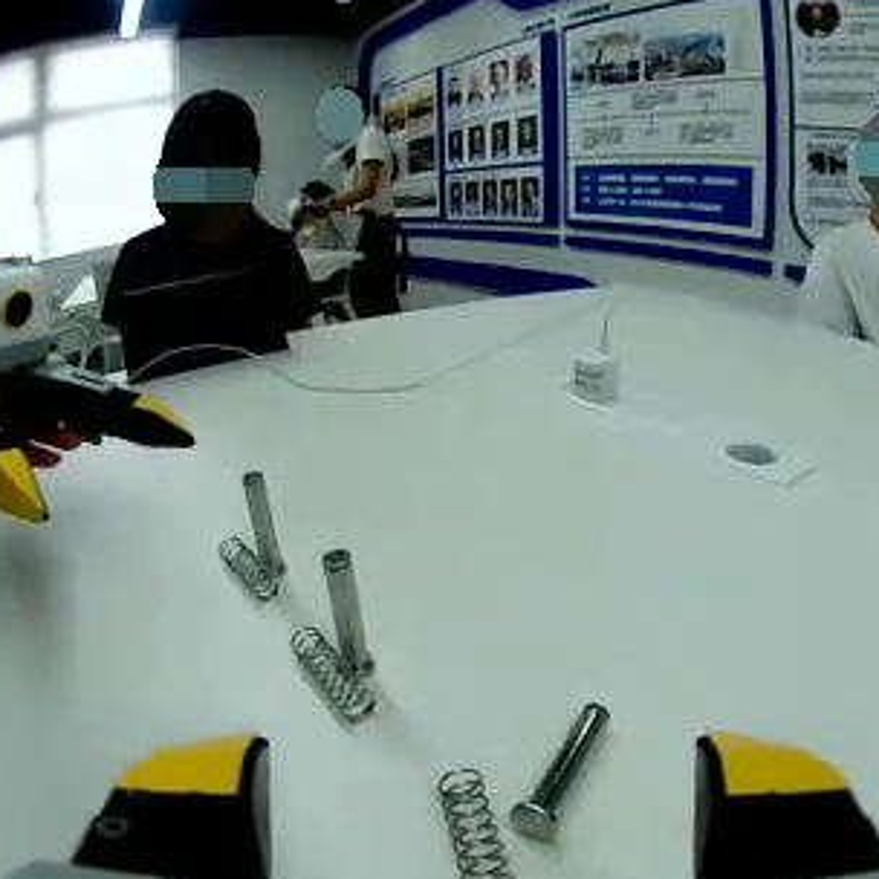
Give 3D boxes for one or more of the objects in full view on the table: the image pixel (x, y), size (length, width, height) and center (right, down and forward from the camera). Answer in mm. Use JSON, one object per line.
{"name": "metal pin", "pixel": [536, 816], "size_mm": [56, 15, 16], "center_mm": [42, 113, 184]}

